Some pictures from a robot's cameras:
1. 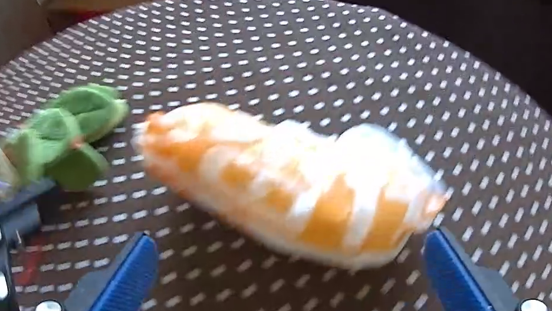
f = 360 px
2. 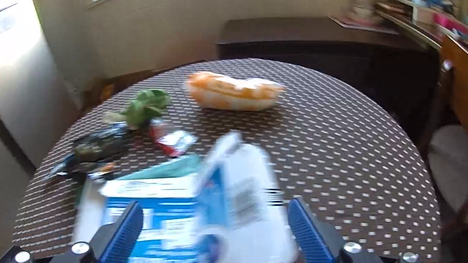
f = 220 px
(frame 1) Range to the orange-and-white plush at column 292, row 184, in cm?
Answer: 13.7 cm
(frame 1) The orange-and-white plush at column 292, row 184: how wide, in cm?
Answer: 5.5 cm
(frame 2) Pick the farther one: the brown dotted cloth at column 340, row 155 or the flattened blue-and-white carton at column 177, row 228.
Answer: the brown dotted cloth
